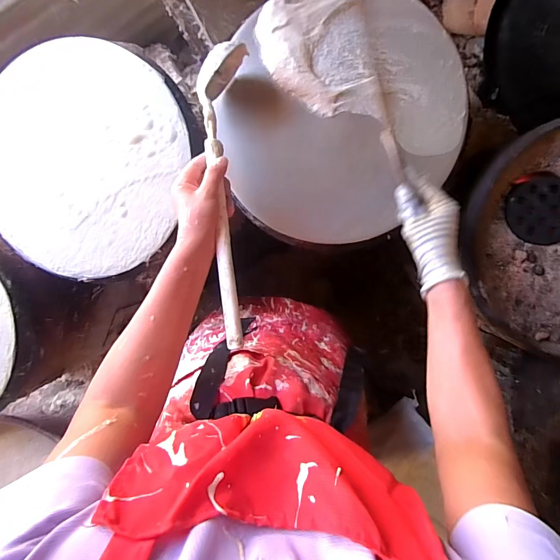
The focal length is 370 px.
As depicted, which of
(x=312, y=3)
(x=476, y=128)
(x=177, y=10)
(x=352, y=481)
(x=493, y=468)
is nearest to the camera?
(x=352, y=481)

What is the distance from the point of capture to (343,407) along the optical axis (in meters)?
0.479

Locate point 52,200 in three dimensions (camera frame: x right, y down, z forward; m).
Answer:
(-0.376, -0.131, 0.606)

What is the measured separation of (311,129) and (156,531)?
50.8 cm

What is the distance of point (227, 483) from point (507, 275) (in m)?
0.510

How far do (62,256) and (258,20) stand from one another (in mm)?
487

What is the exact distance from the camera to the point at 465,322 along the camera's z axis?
16.78 inches

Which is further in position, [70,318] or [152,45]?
[152,45]

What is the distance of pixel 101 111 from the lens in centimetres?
58.9

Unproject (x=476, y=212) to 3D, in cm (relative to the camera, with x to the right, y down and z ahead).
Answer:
(29.2, -10.0, 54.6)

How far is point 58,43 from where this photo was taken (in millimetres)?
577

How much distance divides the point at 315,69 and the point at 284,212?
20.6cm

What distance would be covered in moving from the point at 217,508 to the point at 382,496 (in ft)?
0.436

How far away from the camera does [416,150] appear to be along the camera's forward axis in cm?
51.8

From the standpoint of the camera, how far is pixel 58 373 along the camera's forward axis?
0.830 meters

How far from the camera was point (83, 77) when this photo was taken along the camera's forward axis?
1.915 feet

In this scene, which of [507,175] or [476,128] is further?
[476,128]

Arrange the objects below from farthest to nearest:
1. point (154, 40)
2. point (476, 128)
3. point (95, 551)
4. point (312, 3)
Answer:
point (154, 40), point (476, 128), point (312, 3), point (95, 551)

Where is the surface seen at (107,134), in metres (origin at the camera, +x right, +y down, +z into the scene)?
(-0.277, -0.234, 0.588)

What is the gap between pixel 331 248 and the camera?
56.9 cm

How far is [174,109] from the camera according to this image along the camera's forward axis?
1.864ft

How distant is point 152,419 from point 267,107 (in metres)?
0.453
